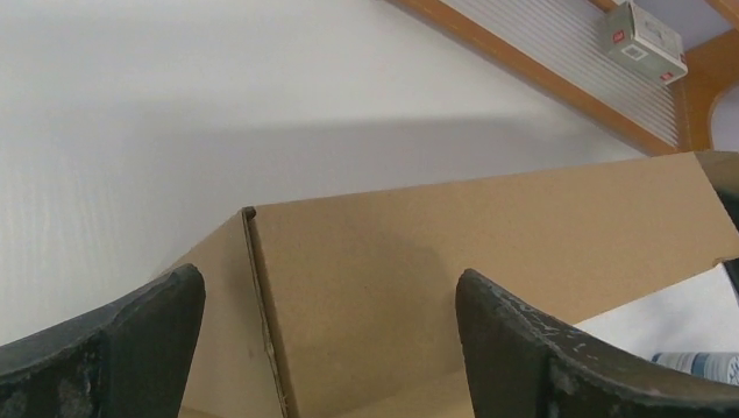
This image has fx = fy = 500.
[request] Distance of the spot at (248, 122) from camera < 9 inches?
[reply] No
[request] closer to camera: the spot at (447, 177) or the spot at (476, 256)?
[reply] The spot at (476, 256)
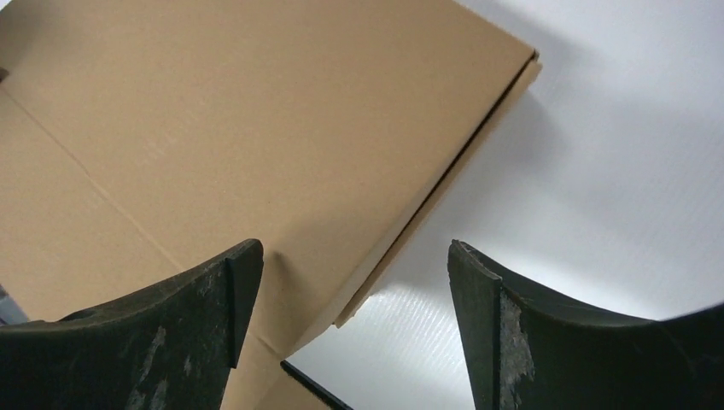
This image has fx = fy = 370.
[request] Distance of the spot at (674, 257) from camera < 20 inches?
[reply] Yes
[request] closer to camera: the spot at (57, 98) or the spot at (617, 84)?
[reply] The spot at (57, 98)
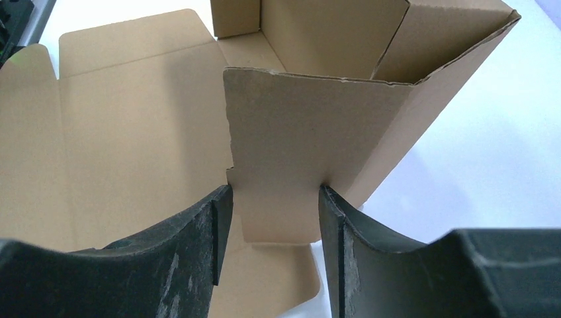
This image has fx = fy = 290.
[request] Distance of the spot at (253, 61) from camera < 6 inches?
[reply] No
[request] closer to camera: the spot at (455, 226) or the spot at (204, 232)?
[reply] The spot at (204, 232)
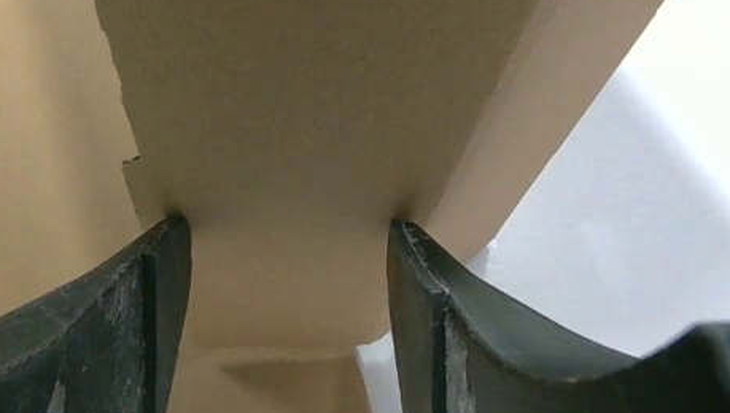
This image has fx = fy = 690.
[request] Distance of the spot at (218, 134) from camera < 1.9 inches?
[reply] No
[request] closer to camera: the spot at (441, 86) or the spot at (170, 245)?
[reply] The spot at (441, 86)
